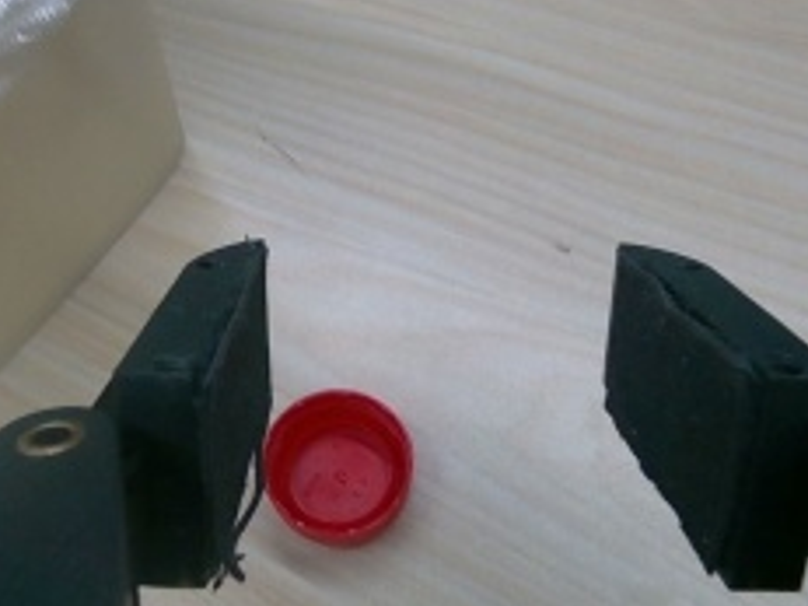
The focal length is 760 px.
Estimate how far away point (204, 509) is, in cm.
7.2
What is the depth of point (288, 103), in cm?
24.8
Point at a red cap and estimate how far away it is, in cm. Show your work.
Position in the image: (341, 457)
Opposite edges: (339, 390), (339, 544)
Span in pixels = 544 - 390 = 154 px
True span ≈ 3.3 cm
Depth = focal length × true span / span in pixels = 760 × 3.3 / 154 = 16.3 cm
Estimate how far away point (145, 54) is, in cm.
19.7
